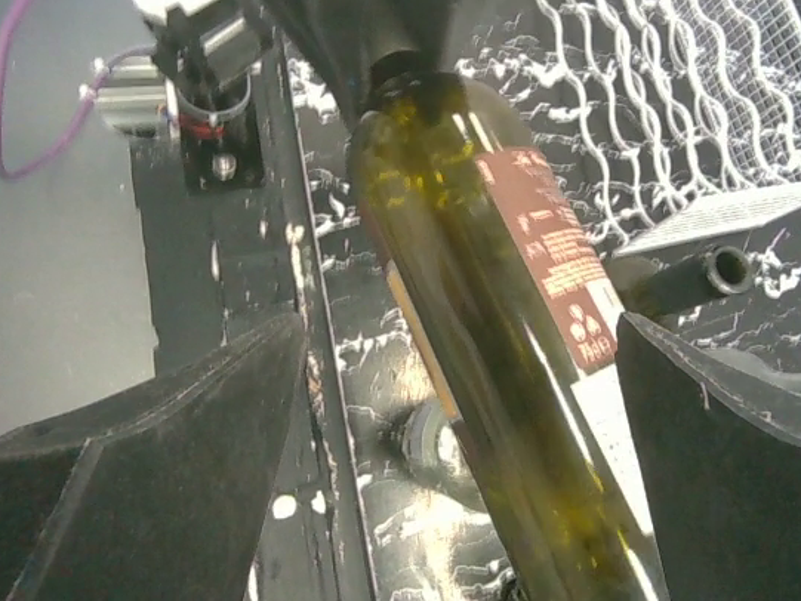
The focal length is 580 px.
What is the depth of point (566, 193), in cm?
62.9
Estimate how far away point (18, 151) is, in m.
0.496
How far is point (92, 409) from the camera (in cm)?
8.7
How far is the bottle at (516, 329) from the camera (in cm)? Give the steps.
Physical size ≈ 6.7 cm
Edge pixels: (428, 368), (611, 289)
Size in pixels = √((611 - 428)² + (368 - 289)²) = 199 px
Distance from the camera = focal length · physical size / size in pixels = 580 · 6.7 / 199 = 19.5 cm
